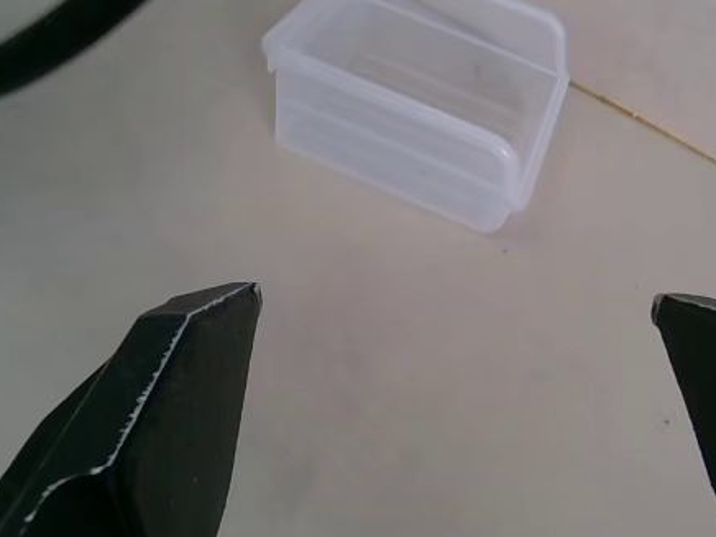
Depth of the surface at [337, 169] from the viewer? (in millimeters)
255 millimeters
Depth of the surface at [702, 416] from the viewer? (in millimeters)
87 millimeters
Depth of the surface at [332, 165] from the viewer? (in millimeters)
255 millimeters
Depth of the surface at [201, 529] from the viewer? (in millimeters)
78 millimeters
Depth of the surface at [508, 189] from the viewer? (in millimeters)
239 millimeters
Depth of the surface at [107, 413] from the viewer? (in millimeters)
64 millimeters
